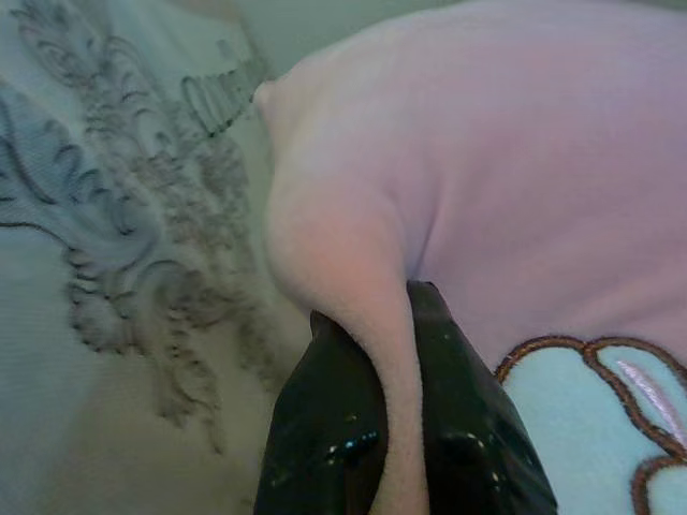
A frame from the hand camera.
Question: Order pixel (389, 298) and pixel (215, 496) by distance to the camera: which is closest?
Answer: pixel (389, 298)

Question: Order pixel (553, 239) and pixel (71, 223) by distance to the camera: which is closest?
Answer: pixel (553, 239)

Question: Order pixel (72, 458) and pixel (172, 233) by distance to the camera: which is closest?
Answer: pixel (72, 458)

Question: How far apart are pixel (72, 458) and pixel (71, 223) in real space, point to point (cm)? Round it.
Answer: 9

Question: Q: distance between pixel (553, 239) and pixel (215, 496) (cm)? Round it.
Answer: 21

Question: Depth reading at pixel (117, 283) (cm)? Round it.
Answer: 20

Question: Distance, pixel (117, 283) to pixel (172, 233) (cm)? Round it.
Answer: 8

